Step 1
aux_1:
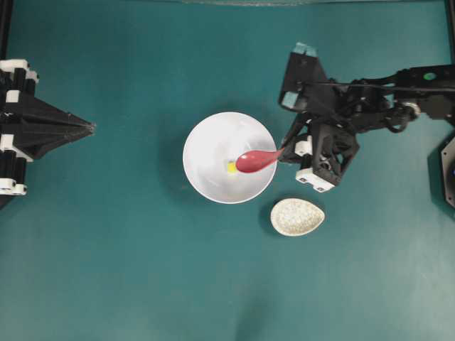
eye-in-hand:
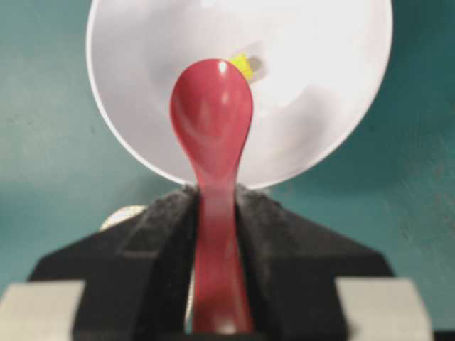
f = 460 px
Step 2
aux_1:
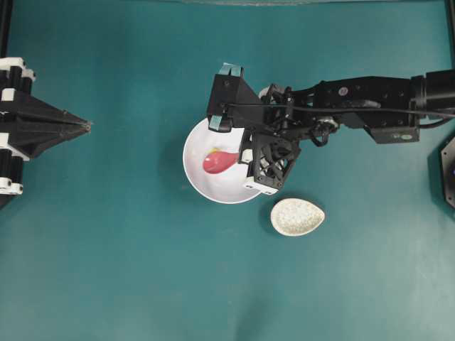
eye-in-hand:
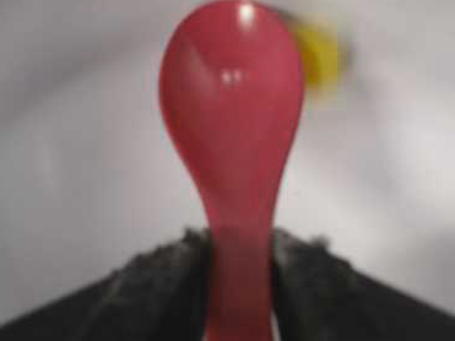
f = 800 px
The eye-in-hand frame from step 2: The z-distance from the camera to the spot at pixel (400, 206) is 0.226 m.
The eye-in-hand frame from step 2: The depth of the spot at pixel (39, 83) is 0.217 m.
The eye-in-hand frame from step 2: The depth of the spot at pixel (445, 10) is 0.205 m.
